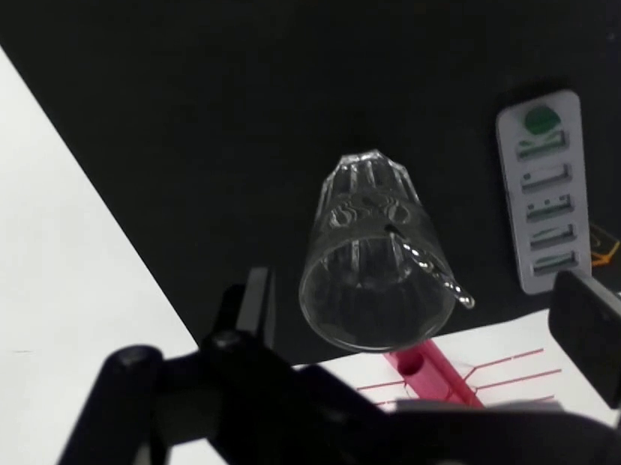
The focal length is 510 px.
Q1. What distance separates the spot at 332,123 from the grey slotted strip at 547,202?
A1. Around 15.7 cm

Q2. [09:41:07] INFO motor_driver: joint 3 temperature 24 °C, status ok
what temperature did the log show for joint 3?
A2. 24 °C

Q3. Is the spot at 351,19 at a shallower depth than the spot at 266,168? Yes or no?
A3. Yes

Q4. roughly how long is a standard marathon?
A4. about 42.2 km

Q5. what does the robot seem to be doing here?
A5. it looks like the gripper is working around a clear cup and a thin twisted metal rod.

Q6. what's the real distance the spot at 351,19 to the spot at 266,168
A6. Around 11.4 cm

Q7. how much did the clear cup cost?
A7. can't tell from the photo

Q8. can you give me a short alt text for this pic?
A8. clear cup and twisted rod near a black gripper

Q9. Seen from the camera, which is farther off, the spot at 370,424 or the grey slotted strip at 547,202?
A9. The grey slotted strip at 547,202

